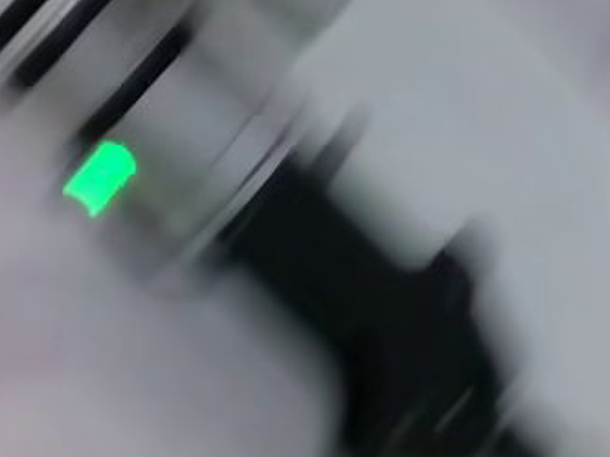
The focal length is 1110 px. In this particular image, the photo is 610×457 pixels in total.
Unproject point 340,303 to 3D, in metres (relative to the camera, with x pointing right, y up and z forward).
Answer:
(0.011, -0.023, 0.345)

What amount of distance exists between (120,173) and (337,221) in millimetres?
69

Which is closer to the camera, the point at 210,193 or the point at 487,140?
the point at 210,193

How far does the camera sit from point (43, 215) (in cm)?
50.2

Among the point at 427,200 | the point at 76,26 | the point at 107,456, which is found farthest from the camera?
the point at 427,200

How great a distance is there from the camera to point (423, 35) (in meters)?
0.664

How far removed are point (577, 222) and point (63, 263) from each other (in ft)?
0.780

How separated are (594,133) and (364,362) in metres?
0.299

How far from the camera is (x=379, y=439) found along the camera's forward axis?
345 mm

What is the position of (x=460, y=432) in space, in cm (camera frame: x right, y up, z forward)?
(5.0, -6.6, 36.2)

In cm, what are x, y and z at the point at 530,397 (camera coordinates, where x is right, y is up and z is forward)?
(8.9, -6.7, 43.7)

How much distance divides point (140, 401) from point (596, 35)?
1.151 feet

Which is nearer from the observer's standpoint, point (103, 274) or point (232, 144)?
point (232, 144)

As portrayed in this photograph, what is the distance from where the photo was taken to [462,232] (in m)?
0.512

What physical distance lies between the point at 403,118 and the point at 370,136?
0.026 m

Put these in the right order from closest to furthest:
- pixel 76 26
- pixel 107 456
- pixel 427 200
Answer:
1. pixel 76 26
2. pixel 107 456
3. pixel 427 200

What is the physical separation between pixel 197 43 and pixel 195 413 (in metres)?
0.160

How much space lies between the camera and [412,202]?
53.4 centimetres

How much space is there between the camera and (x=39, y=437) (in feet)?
1.337

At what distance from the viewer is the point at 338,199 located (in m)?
0.352

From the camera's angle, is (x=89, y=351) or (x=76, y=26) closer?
(x=76, y=26)

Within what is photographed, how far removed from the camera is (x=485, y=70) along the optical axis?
63.9 cm

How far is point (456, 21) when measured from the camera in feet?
2.240
